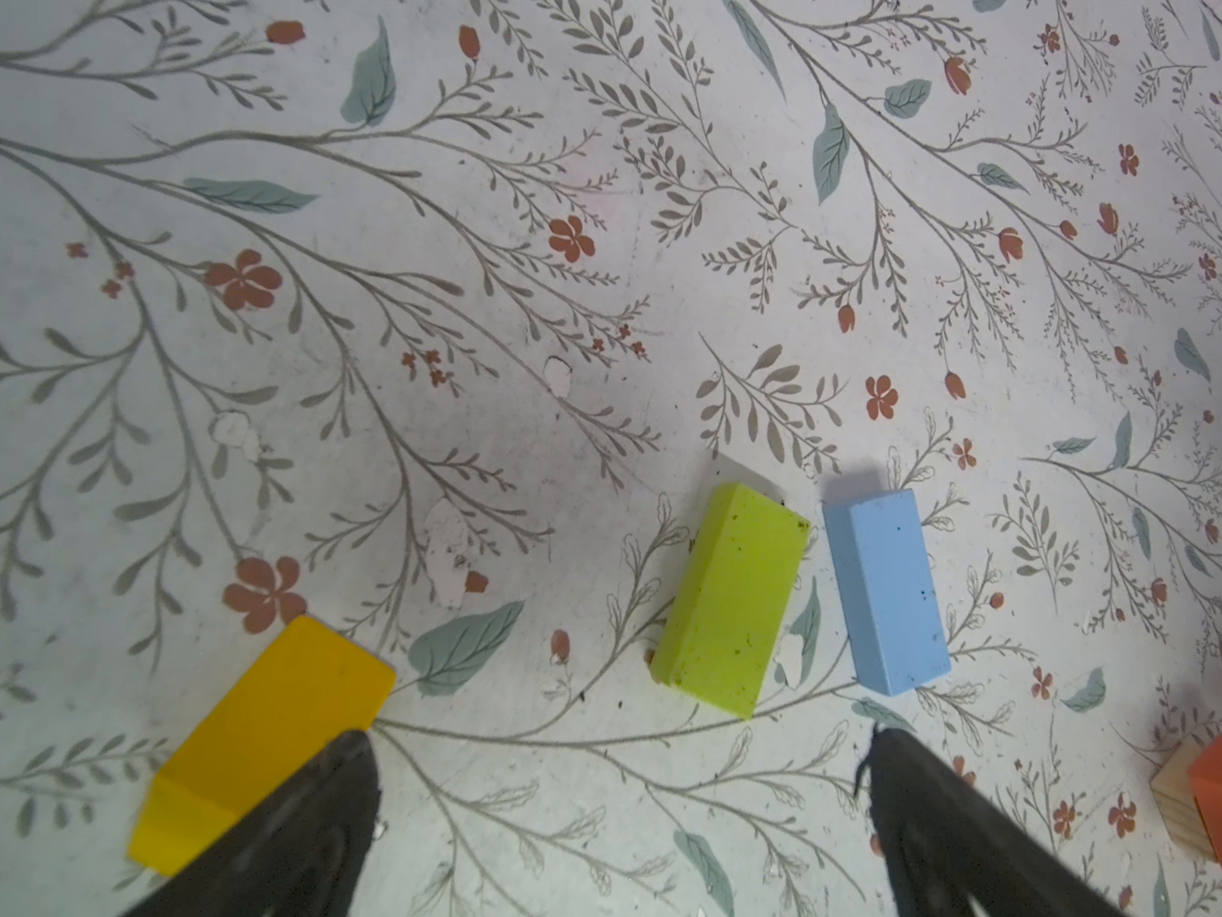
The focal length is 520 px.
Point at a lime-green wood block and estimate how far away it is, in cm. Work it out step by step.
Location: (722, 629)
Edges: (683, 580), (782, 615)
Size in pixels = √((782 - 683)² + (615 - 580)²) = 105 px
True size ≈ 3.2 cm
Depth = focal length · true size / size in pixels = 520 · 3.2 / 105 = 15.8 cm
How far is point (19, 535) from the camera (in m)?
0.118
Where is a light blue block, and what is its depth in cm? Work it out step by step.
Location: (898, 643)
Edges: (842, 603), (932, 584)
Size in pixels = √((932 - 842)² + (603 - 584)²) = 92 px
True size ≈ 3.1 cm
Depth = focal length · true size / size in pixels = 520 · 3.1 / 92 = 17.5 cm
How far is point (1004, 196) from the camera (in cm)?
23.7
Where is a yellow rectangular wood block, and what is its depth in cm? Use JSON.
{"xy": [1172, 791], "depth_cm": 22.1}
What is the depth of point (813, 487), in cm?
18.8
